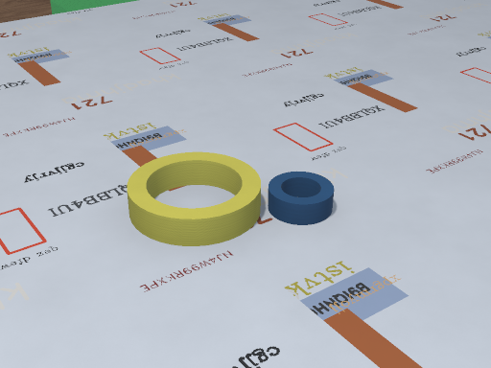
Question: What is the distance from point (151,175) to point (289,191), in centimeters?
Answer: Approx. 11.4 centimeters

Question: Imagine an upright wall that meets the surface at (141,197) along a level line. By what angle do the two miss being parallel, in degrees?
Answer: Approx. 90°

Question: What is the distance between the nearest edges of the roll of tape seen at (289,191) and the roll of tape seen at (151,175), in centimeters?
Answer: Approx. 0.6 centimeters

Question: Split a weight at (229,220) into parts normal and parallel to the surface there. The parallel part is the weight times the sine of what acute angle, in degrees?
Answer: Approx. 90°

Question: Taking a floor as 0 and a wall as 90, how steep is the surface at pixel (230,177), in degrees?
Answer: Approx. 90°

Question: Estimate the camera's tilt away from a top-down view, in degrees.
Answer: Approx. 60°

